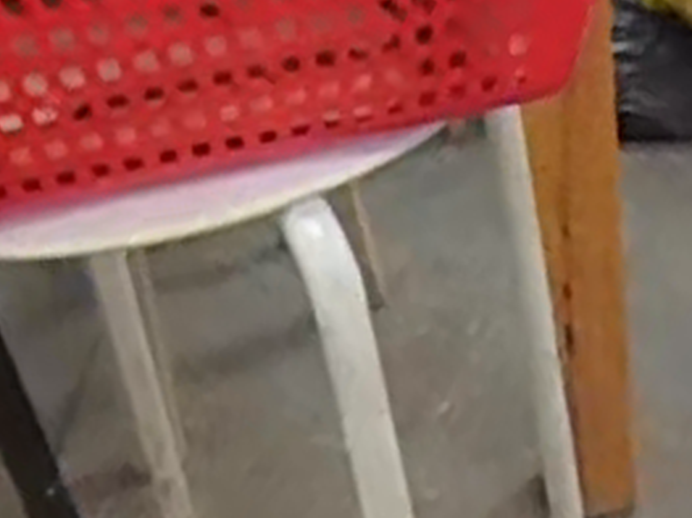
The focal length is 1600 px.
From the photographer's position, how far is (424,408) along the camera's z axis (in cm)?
109.3

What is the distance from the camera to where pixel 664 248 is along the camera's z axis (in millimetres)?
1180

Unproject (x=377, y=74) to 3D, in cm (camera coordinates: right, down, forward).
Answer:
(1.1, -6.1, 53.3)

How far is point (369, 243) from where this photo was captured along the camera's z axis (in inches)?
46.30

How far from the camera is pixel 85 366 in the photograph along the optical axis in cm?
108.0

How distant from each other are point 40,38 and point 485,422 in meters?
0.646

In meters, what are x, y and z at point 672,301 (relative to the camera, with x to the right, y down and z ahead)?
(0.236, 0.030, 1.143)

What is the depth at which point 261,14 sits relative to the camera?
19.85 inches

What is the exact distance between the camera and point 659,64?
4.582ft

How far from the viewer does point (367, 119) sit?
547 millimetres

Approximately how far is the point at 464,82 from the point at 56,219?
14.4 centimetres

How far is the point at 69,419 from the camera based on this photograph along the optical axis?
1.085 m

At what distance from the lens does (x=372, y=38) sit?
52.2 cm

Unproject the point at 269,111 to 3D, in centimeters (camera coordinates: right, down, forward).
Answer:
(-2.5, -4.8, 53.4)

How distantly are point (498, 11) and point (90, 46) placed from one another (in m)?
0.131

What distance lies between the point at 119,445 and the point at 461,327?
27.2cm
